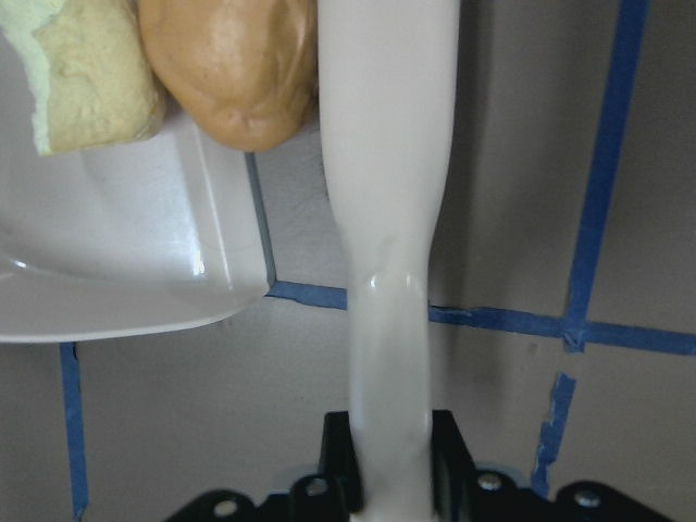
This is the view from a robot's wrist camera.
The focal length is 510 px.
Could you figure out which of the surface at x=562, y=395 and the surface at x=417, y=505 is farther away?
the surface at x=562, y=395
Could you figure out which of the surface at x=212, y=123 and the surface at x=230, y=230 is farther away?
the surface at x=230, y=230
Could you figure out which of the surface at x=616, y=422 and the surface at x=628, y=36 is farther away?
the surface at x=616, y=422
